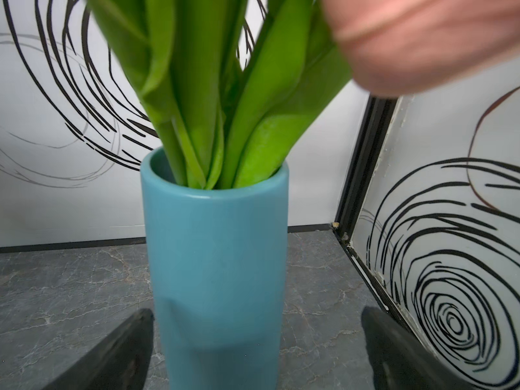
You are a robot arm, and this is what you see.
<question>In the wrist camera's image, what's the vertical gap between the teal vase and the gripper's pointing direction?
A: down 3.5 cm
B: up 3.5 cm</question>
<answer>B</answer>
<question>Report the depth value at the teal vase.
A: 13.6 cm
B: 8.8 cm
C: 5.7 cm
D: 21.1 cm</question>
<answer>B</answer>
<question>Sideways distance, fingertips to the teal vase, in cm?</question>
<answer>Left 1.8 cm</answer>
